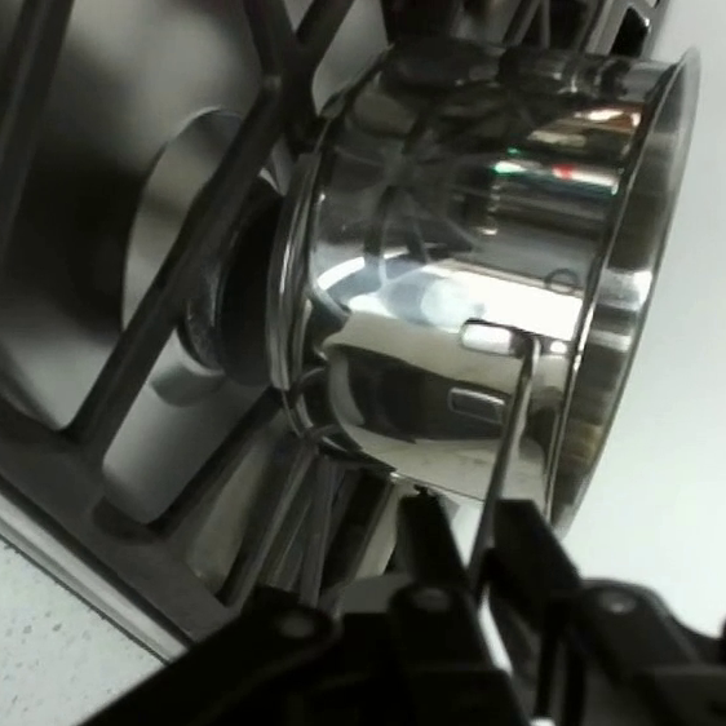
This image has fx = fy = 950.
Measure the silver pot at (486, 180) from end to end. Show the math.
True size: about 15.1 cm
Endpoints: (405, 478), (523, 49)
Size in pixels = sqrt((523 - 405)^2 + (478 - 49)^2) = 445 px
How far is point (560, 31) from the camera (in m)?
0.58
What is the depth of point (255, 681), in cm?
10.8
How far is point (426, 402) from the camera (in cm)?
30.9
